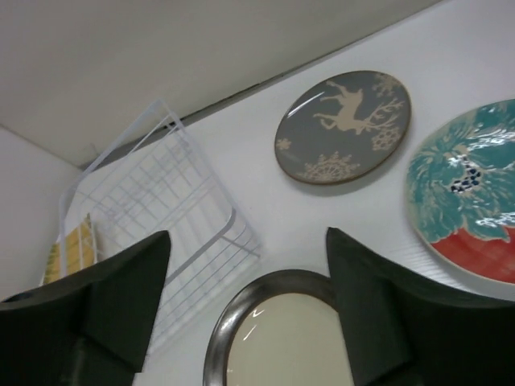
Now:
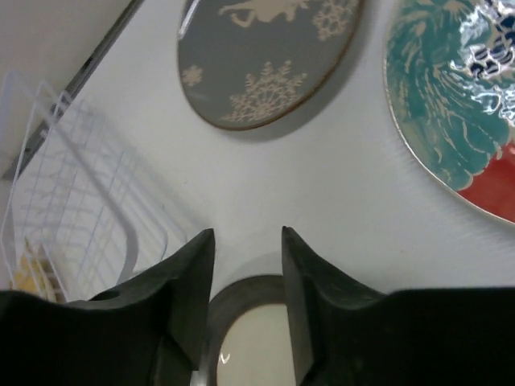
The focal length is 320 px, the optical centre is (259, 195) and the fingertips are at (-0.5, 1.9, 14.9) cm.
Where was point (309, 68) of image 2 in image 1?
[361, 162]
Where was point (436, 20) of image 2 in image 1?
[438, 159]
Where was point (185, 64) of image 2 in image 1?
[280, 136]
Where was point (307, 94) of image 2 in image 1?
[357, 175]
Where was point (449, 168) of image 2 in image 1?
[428, 231]
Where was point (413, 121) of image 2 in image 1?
[415, 203]
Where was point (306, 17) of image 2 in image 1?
[368, 135]
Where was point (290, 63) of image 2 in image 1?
[350, 156]
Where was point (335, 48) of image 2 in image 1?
[380, 156]
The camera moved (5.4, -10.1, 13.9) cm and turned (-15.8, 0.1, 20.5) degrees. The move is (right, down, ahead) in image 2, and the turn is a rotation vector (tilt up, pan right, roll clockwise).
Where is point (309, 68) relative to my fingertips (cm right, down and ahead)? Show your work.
Match in image 1: (361, 162)
Lens distortion: small
Corrected for the turn = (361, 162) rotated by (15.8, -0.1, -20.5) degrees = (333, 32)
Shift in y = 32 - 68 = -36 px
Pixels from centre = 32 - 195 = -163 px
Depth = (focal length · move down - pixels from centre · move ahead) / shift = (320 · (-10.1) - (-163) · 13.9) / (-36) = (-3232 - (-2265.7)) / (-36) = -966.3 / (-36) = 26.8 cm
Right of the camera = (x - centre x) · depth / focal length = (309 - 259) · 26.8 / 320 = 4.2 cm
Down from the camera = (y - centre y) · depth / focal length = (68 - 195) · 26.8 / 320 = -10.6 cm
Offset = (right, down, depth) - fingertips = (4.2, -10.6, 26.8) - (-0.5, 1.9, 14.9) = (4.7, -12.5, 11.9) cm
Would closing now pinch that exact spot? no
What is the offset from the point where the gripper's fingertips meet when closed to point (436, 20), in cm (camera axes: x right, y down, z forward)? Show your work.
Match in image 1: (438, 159)
Lens distortion: small, but the shift is too small to rely on once the turn is undone
Estimated depth ≈ 19.7 cm
Right of the camera ≈ 11.1 cm
Down from the camera ≈ -11.0 cm
Offset = (right, down, depth) - fingertips = (11.1, -11.0, 19.7) - (-0.5, 1.9, 14.9) = (11.6, -12.9, 4.8) cm
Would closing now pinch that exact spot? no
